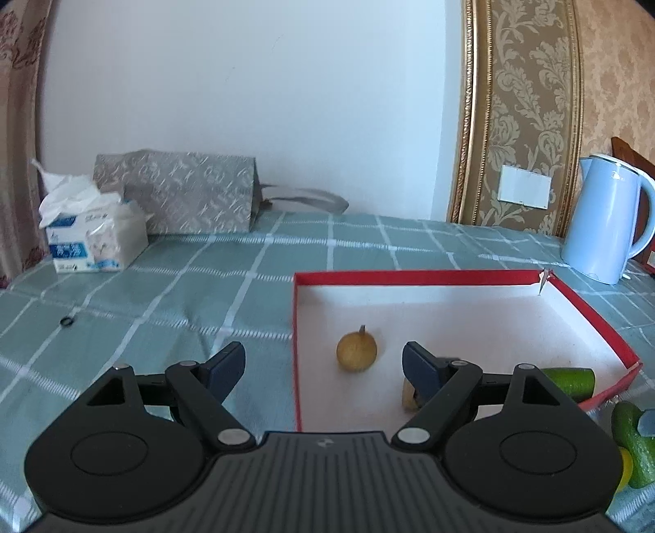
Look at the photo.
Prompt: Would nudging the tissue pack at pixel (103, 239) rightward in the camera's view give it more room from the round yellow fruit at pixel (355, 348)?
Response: No

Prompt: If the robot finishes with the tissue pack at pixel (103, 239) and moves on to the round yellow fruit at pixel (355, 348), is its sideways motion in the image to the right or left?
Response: Right

